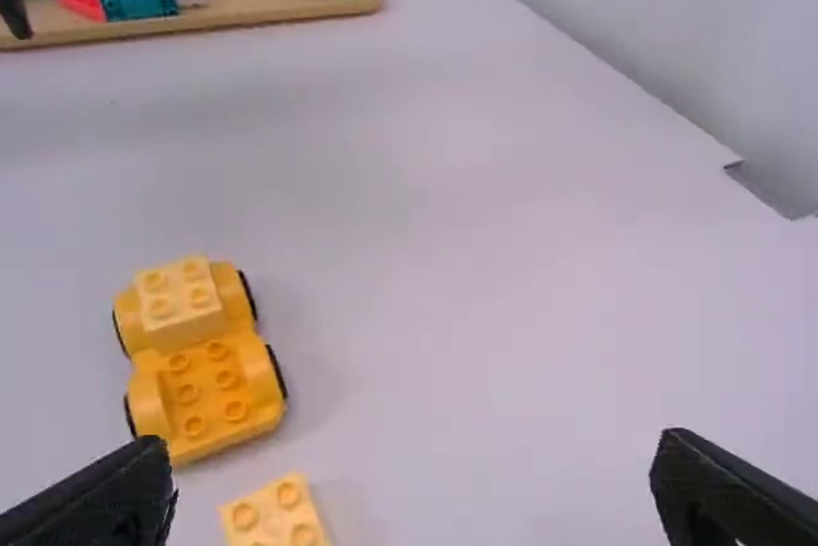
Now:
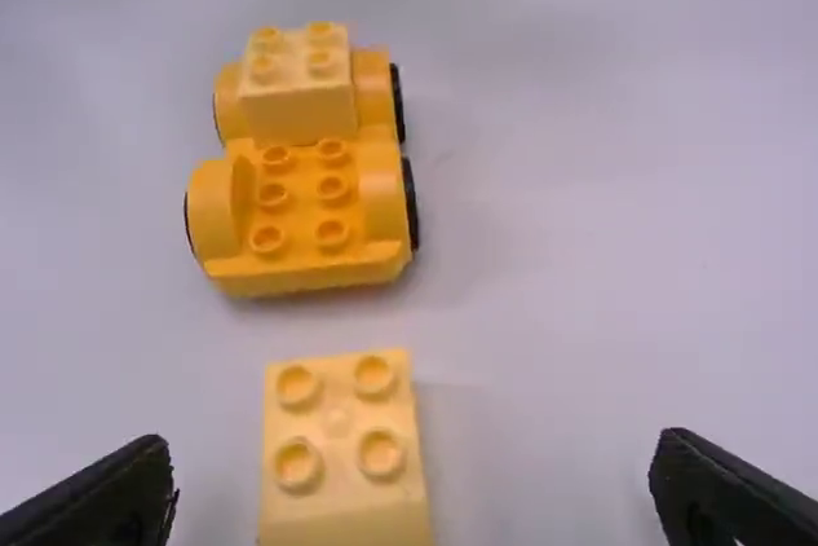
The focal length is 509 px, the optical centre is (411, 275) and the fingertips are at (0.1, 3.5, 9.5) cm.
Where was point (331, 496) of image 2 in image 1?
out of view
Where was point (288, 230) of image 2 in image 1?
[206, 415]
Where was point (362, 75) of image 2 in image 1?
[221, 285]
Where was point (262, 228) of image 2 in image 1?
[189, 418]
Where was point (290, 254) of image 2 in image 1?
[210, 431]
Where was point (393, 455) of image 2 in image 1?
[310, 534]
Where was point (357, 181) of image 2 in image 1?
[243, 371]
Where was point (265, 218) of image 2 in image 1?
[185, 410]
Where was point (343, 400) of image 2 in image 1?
[274, 513]
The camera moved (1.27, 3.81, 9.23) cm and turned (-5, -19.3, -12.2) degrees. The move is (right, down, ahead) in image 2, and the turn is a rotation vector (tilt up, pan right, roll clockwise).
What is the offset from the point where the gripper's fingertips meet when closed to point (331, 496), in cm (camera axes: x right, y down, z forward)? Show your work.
Same point in image 1: out of view, so can't triangulate
Estimated depth ≈ 9.3 cm
Right of the camera = (x - centre x) · depth / focal length = (331 - 411) · 9.3 / 509 = -1.5 cm
Down from the camera = (y - centre y) · depth / focal length = (496 - 275) · 9.3 / 509 = 4.0 cm
From the fingertips = (right, down, depth) - fingertips = (-1.5, 4.0, 9.3) - (0.1, 3.5, 9.5) = (-1.6, 0.5, -0.2) cm
Between the fingers? yes
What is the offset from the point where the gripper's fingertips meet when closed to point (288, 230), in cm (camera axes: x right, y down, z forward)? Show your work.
Same point in image 1: (206, 415)
Lens distortion: small
Corrected for the turn = (206, 415) rotated by (5, 19.3, 12.2) degrees = (371, 335)
Shift in y = 335 - 230 = 105 px
Pixels from centre = 335 - 275 = 60 px
Depth = (focal length · move down - pixels from centre · move ahead) / shift = (509 · 3.81 - 60 · 9.23) / 105 = (1939.29 - 553.8) / 105 = 1385.49 / 105 = 13.2 cm
Right of the camera = (x - centre x) · depth / focal length = (288 - 411) · 13.2 / 509 = -3.2 cm
Down from the camera = (y - centre y) · depth / focal length = (230 - 275) · 13.2 / 509 = -1.2 cm
From the fingertips = (right, down, depth) - fingertips = (-3.2, -1.2, 13.2) - (0.1, 3.5, 9.5) = (-3.3, -4.7, 3.7) cm
Between the fingers? no
